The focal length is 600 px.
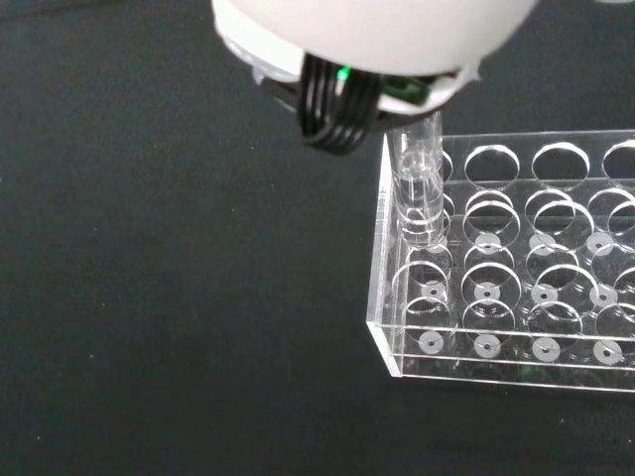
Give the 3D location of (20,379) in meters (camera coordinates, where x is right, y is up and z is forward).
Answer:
(-0.153, -0.072, 0.312)

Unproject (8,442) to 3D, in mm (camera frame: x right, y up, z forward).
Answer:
(-152, -100, 298)

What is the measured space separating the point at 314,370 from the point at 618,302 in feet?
0.44

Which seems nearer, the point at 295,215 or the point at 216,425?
the point at 216,425

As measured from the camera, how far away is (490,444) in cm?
24.9

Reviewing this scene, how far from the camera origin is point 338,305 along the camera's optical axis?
0.952ft

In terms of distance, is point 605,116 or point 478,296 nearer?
point 478,296

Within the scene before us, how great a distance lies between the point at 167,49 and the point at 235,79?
0.195 feet

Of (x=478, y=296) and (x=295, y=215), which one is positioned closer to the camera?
(x=478, y=296)

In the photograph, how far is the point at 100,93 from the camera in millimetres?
389

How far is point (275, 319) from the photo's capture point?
0.29 meters

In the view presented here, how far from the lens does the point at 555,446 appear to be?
0.799 ft

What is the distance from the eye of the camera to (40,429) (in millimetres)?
298

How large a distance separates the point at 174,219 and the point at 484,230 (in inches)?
6.51

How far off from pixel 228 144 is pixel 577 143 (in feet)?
0.64

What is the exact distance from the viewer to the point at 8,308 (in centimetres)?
33.3

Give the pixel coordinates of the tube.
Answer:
(420, 188)

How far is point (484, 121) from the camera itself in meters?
0.32
